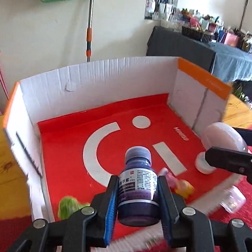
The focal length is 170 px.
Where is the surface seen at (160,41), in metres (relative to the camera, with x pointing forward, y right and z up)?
(1.250, 0.279, 0.727)

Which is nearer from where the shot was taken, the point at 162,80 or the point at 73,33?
the point at 162,80

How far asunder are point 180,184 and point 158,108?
0.188m

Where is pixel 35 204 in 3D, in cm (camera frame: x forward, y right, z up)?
(14.6, -10.2, -8.3)

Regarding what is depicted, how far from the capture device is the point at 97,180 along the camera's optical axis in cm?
21.6

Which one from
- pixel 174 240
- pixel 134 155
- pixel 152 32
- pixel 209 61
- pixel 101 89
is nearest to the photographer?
pixel 174 240

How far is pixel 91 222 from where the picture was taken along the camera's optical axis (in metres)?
0.072

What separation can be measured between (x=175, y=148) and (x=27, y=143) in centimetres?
22.6

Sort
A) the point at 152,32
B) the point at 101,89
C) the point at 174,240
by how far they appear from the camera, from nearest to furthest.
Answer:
the point at 174,240, the point at 101,89, the point at 152,32

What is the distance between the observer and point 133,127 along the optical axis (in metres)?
0.297

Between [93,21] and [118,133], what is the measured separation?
112.2cm

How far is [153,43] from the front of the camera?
4.418ft

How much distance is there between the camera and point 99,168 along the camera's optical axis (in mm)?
232

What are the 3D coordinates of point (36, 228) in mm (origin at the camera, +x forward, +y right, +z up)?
(62, -46, -50)

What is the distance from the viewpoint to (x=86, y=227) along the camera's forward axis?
6.9 cm

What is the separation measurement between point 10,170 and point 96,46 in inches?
47.00

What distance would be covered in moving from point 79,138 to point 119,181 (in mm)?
179

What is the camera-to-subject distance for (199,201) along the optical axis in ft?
0.614

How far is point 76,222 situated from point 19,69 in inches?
50.59

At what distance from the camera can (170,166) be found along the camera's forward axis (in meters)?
0.238

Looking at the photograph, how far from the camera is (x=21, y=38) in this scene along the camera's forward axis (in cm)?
85.3

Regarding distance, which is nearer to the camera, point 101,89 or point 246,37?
point 101,89
